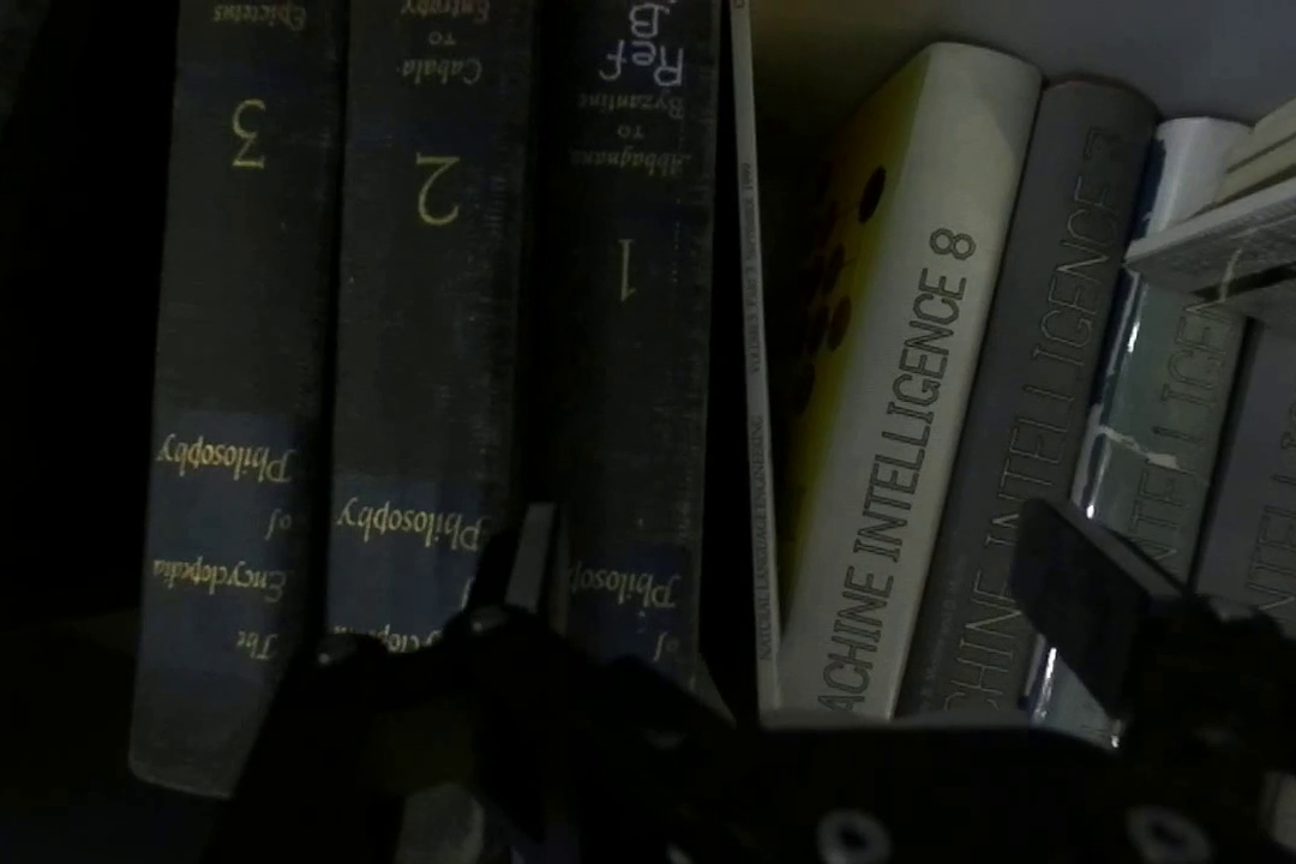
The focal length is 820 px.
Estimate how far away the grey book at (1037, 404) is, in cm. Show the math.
Physical span ~ 3.7 cm
Endpoints: (972, 389), (1087, 416)
Apparent span = sqrt((1087 - 972)**2 + (416 - 389)**2) = 118 px
Distance = focal length * physical span / apparent span = 820 * 3.7 / 118 = 25.7 cm
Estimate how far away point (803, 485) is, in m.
0.28
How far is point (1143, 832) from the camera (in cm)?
7.3
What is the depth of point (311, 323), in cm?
19.0
